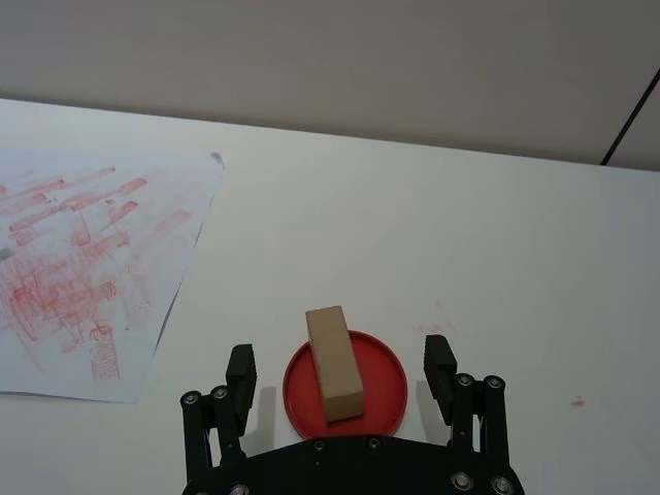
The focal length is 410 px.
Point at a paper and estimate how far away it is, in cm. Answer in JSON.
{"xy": [94, 259], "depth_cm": 27.4}
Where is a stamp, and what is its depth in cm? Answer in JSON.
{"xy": [335, 361], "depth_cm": 19.7}
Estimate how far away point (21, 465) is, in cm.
20.0
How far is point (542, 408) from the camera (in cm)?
22.1
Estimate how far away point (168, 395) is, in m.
0.222
